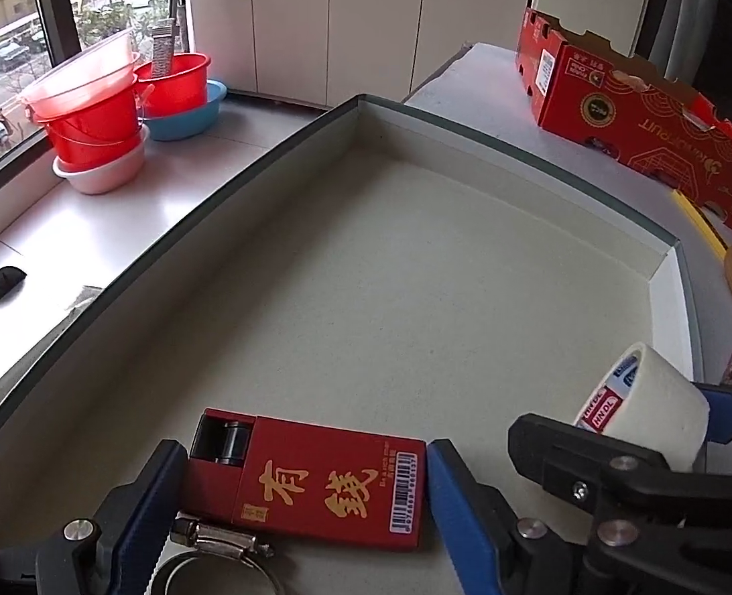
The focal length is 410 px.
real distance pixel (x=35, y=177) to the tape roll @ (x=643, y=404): 1500 millimetres
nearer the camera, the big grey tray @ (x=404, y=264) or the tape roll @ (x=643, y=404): the tape roll
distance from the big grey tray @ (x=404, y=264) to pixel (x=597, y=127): 275 millimetres
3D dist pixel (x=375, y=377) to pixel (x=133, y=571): 99 millimetres
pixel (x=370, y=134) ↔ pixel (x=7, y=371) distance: 641 millimetres
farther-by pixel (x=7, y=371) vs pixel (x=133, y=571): 400 millimetres
